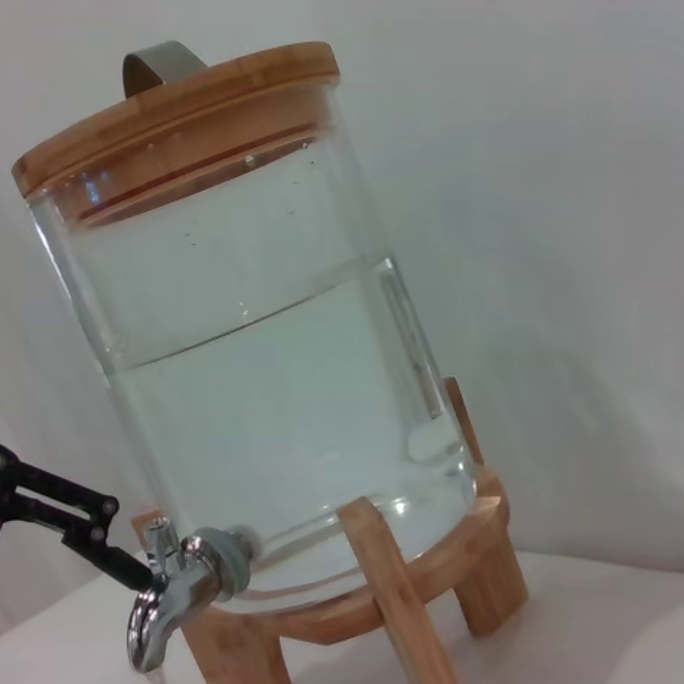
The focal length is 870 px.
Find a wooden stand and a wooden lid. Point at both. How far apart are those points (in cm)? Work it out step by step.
Wooden stand: pixel (475, 563), depth ≈ 39.5 cm
Wooden lid: pixel (137, 119), depth ≈ 35.0 cm
Gap across the image ≈ 23.7 cm
Depth gap = 39.5 − 35.0 = 4.5 cm
Straight-line distance = √(gap across the image² + depth gap²) = √(23.7² + 4.5²) = 24.1 cm
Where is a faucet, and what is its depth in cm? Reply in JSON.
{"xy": [199, 570], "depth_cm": 38.7}
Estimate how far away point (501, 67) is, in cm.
47.3
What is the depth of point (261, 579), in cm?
40.4
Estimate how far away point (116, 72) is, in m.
0.73
